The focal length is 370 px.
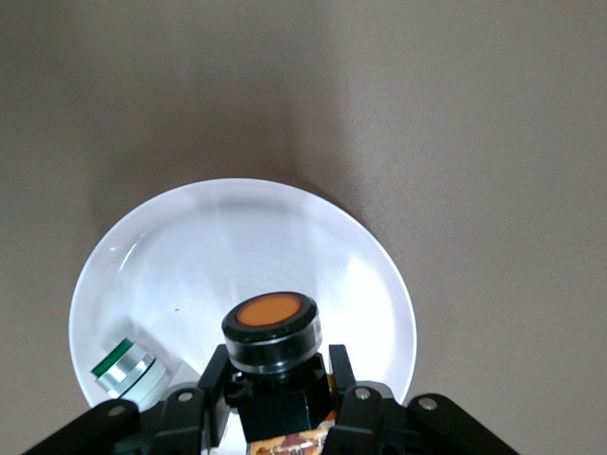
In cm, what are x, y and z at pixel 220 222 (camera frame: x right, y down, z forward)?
(-4.4, -0.3, 19.1)

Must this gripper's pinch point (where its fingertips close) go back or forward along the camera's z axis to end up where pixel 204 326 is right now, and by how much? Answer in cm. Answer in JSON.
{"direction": "forward", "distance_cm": 4.4}

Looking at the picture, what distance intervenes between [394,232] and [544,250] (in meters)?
0.09

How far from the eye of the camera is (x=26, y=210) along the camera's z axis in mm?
196

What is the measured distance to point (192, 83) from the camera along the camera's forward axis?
0.18 meters

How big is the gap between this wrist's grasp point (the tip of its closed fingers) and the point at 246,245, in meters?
0.06

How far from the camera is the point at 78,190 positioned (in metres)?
0.19

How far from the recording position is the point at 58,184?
7.58 inches

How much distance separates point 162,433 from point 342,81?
164 millimetres

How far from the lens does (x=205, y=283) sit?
0.663 ft

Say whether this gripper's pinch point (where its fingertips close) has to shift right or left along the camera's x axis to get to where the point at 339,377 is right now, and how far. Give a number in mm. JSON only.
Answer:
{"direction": "right", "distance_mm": 22}

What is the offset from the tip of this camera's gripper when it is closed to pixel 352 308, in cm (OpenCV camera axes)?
(3.7, -1.6, 3.9)

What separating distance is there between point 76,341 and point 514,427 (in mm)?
264

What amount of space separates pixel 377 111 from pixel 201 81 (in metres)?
0.09

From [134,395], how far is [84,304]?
0.06 metres

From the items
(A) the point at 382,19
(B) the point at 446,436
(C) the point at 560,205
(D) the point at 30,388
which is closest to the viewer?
(B) the point at 446,436

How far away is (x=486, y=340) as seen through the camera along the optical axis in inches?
8.47

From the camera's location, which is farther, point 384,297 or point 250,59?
point 384,297

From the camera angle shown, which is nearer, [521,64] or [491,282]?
[521,64]

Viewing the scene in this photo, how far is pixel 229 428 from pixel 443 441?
6.45 inches

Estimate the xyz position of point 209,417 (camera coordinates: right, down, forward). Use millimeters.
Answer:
(-32, 62, 119)

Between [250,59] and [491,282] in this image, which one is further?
[491,282]

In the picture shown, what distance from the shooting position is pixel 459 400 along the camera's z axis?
8.83 inches

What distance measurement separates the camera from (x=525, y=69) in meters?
0.18

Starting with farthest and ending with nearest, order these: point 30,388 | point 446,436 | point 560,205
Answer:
point 30,388, point 560,205, point 446,436

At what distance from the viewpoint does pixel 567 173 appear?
193 millimetres

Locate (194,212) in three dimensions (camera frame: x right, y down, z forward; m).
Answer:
(-0.057, -0.008, 0.188)
